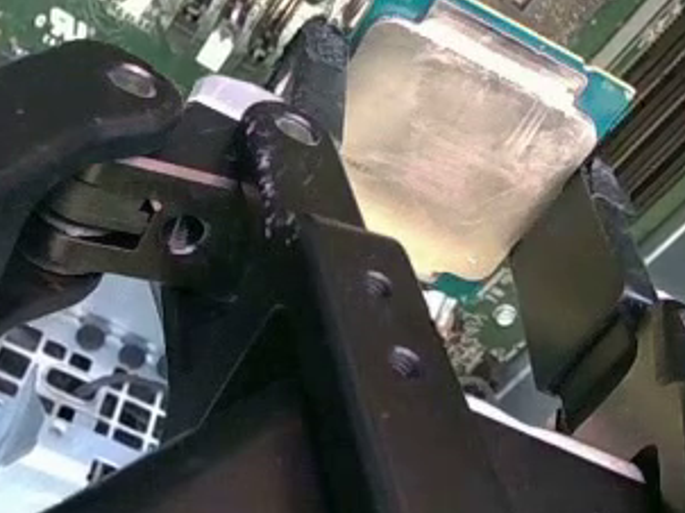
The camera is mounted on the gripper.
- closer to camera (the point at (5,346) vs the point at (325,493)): the point at (325,493)
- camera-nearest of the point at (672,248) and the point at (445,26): the point at (445,26)
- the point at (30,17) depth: 250 mm
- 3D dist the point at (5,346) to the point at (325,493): 274 mm
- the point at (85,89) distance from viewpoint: 99 mm
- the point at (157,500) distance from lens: 66 mm
